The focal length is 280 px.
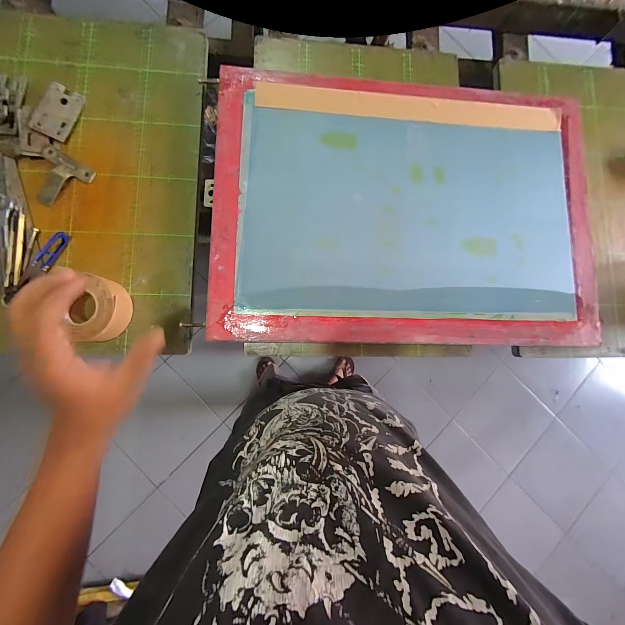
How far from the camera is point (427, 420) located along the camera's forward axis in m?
1.406

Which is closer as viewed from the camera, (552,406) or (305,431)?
(305,431)

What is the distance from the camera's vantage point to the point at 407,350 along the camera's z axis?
48.3 centimetres

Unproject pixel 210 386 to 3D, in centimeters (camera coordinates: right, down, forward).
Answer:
(-49.1, 35.7, 134.1)

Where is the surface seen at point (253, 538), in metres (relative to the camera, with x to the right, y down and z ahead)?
(-0.043, 0.163, 0.200)

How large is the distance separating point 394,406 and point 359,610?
52.29 inches

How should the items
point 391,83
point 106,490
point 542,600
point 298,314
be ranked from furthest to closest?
point 106,490
point 391,83
point 298,314
point 542,600

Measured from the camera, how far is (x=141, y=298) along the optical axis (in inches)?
18.05

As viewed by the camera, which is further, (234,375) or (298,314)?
(234,375)

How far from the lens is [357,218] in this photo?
474mm

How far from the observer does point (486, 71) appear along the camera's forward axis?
0.593 meters

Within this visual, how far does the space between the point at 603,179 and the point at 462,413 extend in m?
1.191

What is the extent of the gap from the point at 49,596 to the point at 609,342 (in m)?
0.840

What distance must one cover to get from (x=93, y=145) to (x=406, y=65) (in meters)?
0.588

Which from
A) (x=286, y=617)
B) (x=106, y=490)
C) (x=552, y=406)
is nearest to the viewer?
(x=286, y=617)

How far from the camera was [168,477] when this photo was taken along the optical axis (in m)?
1.289

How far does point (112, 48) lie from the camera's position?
487mm

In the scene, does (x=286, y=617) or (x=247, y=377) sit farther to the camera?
(x=247, y=377)

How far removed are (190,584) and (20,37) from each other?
2.708 ft

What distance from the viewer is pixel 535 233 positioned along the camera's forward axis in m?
0.495

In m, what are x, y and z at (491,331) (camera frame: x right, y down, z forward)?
(0.310, 0.033, 0.480)

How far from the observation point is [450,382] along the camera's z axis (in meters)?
1.386

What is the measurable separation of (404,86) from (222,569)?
2.377 ft
